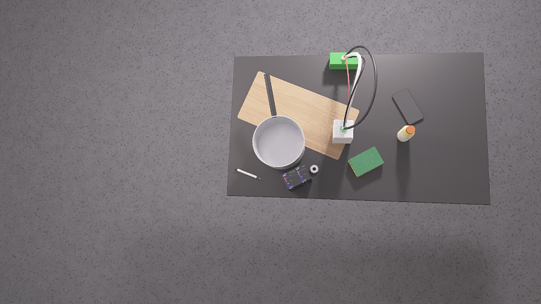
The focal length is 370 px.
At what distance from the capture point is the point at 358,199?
143.8 cm

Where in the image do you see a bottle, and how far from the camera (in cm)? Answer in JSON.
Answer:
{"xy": [406, 133], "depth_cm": 135.1}

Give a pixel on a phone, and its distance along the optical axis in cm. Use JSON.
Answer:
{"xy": [407, 106], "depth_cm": 145.9}

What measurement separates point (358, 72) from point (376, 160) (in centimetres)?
37.9

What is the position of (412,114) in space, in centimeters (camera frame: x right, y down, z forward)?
(56.0, -14.7, 145.1)

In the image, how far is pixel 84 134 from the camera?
2522 mm

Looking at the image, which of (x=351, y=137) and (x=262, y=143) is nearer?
(x=351, y=137)

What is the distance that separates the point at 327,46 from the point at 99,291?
7.047ft

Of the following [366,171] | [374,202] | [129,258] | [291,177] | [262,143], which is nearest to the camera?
[291,177]

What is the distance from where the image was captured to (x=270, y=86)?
141.4 cm

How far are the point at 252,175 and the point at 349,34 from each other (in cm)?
136.3

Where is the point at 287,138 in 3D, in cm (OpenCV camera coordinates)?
(6.8, -5.6, 150.8)

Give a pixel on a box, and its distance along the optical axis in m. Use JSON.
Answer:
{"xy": [296, 178], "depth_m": 1.314}

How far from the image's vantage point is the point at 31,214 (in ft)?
8.15

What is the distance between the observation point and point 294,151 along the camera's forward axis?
1496 mm

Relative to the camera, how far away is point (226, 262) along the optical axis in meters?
2.26

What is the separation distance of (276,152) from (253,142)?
0.453ft

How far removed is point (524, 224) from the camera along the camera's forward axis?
2073mm

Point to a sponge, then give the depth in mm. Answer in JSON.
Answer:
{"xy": [366, 161], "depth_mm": 1426}

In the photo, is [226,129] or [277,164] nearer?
[277,164]

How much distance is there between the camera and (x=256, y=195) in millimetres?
1494
